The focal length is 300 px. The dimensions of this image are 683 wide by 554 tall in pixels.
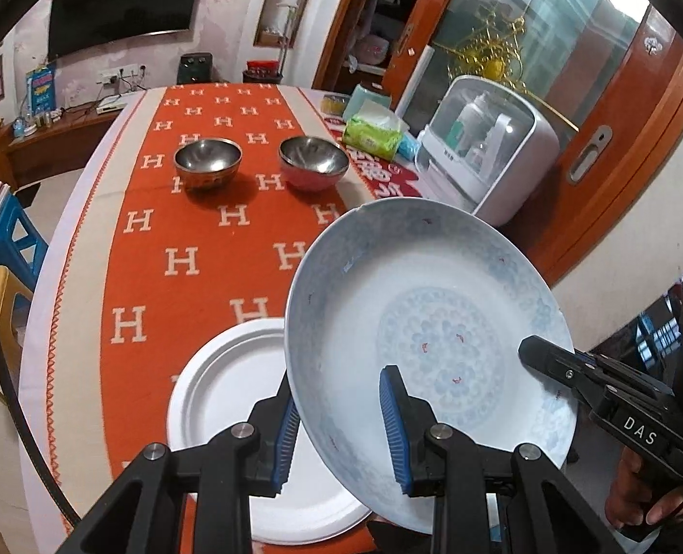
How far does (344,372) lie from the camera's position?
12.6 cm

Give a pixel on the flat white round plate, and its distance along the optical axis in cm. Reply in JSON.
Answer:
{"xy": [234, 407], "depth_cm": 25.1}

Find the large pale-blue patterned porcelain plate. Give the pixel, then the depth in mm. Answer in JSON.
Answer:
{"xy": [428, 353], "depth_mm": 144}

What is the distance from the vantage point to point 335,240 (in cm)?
13.8

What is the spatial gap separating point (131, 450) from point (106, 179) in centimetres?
45.0

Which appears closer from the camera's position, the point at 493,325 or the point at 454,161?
the point at 493,325

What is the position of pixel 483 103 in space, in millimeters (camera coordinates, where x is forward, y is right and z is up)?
(512, 302, 380)

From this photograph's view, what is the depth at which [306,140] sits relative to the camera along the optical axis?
490 mm

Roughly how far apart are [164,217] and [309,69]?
192.6cm

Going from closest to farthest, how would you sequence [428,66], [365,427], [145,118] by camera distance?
[365,427], [145,118], [428,66]

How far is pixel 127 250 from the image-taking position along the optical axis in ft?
1.055

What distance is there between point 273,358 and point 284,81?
2.129m

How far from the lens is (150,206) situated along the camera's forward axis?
0.379 meters

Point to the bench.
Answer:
(30, 264)

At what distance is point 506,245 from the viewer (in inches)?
6.89

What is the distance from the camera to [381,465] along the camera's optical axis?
4.17 inches

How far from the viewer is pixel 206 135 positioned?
539 millimetres

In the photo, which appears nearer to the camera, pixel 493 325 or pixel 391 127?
pixel 493 325

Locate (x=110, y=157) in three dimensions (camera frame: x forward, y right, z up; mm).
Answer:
(425, -453, 248)

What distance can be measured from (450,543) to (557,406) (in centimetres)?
14.5
